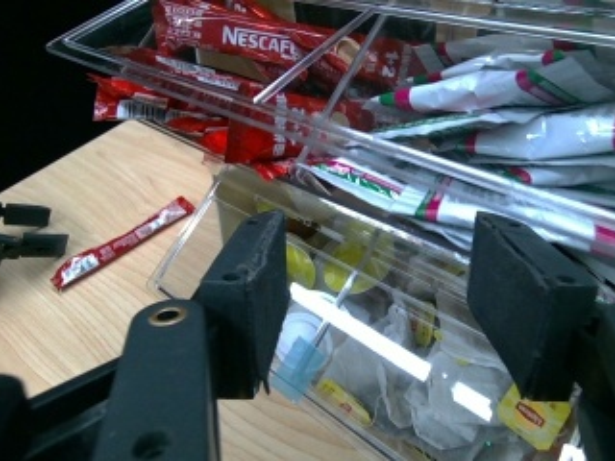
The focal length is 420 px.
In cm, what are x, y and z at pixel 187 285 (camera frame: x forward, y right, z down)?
(29.5, -8.2, 3.8)

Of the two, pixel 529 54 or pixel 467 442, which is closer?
pixel 529 54

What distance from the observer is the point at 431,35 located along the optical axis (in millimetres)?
183

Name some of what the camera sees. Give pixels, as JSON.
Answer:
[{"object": "clear organiser", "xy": [475, 173]}]

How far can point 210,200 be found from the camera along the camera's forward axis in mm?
306

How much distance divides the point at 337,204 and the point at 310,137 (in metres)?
0.04

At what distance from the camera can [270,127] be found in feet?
0.53

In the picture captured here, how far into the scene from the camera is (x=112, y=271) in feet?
1.42

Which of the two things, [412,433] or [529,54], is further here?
[412,433]

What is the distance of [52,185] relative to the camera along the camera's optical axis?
0.56 m

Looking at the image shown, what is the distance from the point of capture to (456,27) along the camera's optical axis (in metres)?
0.17

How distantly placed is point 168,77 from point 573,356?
0.19m

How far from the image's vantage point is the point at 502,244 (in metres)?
0.08

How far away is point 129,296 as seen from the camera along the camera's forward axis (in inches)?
15.92

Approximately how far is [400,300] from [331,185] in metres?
0.13

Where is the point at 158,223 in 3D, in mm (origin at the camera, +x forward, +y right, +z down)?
(458, -156, -7)

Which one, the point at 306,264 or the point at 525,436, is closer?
the point at 525,436

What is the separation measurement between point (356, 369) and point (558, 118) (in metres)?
0.16
